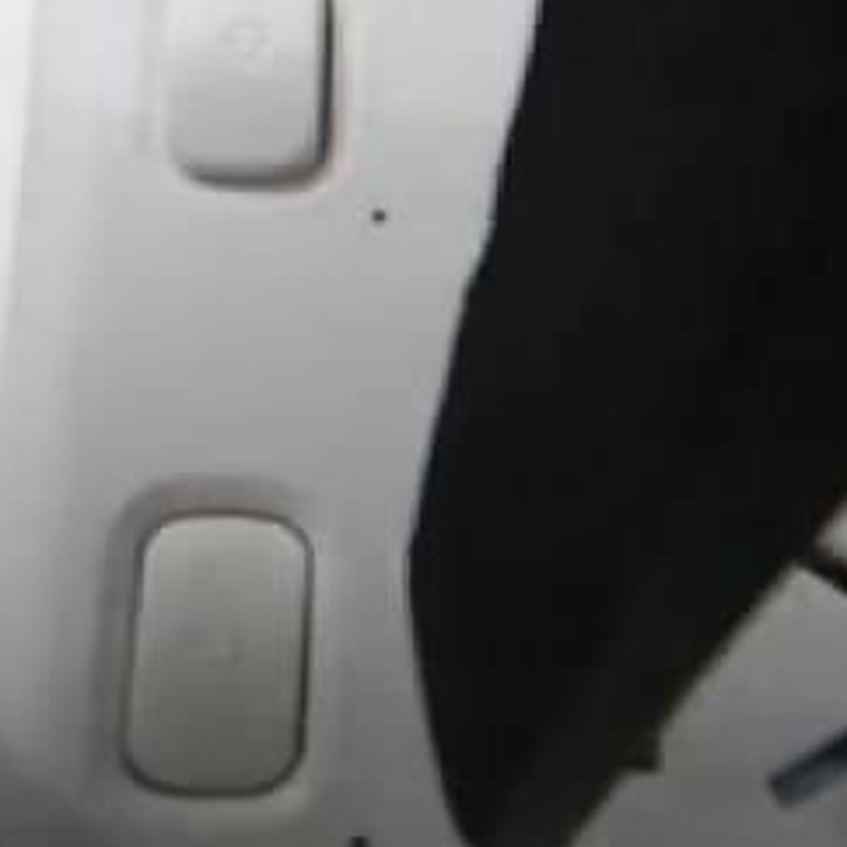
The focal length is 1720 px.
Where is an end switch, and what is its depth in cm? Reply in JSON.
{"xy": [218, 649], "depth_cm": 10.6}
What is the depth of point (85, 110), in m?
0.114
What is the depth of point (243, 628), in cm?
10.6
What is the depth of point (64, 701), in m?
0.105
